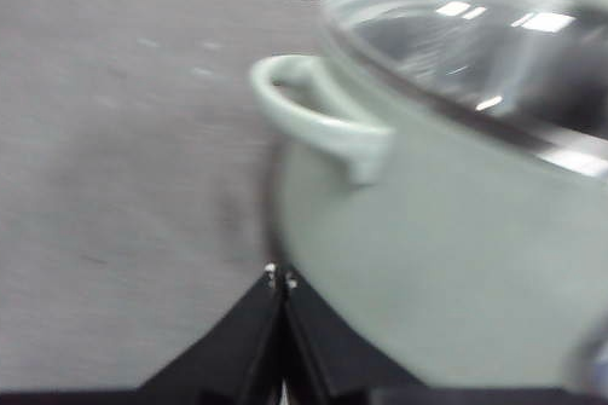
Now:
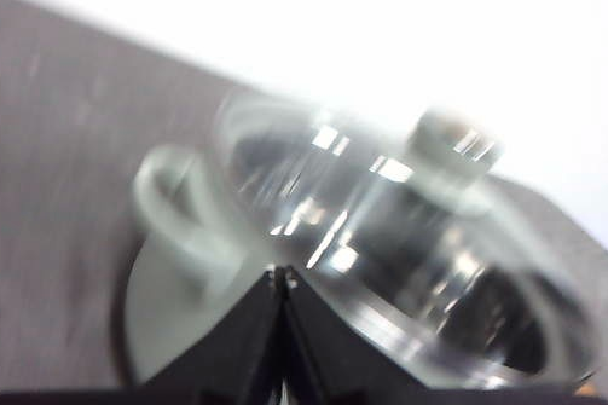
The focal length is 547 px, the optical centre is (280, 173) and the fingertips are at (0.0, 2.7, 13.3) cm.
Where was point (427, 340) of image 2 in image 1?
out of view
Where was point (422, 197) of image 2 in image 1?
[596, 11]
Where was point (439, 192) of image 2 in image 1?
out of view
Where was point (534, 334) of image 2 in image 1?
out of view
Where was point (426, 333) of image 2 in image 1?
out of view
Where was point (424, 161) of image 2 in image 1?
out of view
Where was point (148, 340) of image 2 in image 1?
[307, 240]
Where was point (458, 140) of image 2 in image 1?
out of view
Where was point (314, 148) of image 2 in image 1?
[445, 17]
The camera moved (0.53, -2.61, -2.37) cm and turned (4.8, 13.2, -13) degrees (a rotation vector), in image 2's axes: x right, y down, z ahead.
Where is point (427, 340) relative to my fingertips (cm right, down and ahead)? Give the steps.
Same point in image 1: out of view, so can't triangulate
Depth: about 20.6 cm
Right of the camera = (x - centre x) * depth / focal length = (427 - 280) * 20.6 / 547 = 5.5 cm
Down from the camera = (y - centre y) * depth / focal length = (340 - 173) * 20.6 / 547 = 6.3 cm
Offset = (right, down, depth) - fingertips = (5.5, 6.3, 20.6) - (0.0, 2.7, 13.3) = (5.5, 3.6, 7.3) cm
Between the fingers? no
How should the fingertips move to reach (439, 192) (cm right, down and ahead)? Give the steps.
Same point in image 1: out of view, so can't triangulate
Depth: about 27.6 cm
Right of the camera = (x - centre x) * depth / focal length = (439 - 280) * 27.6 / 547 = 8.0 cm
Down from the camera = (y - centre y) * depth / focal length = (192 - 173) * 27.6 / 547 = 1.0 cm
Offset = (right, down, depth) - fingertips = (8.0, 1.0, 27.6) - (0.0, 2.7, 13.3) = (8.0, -1.7, 14.3) cm
Between the fingers? no
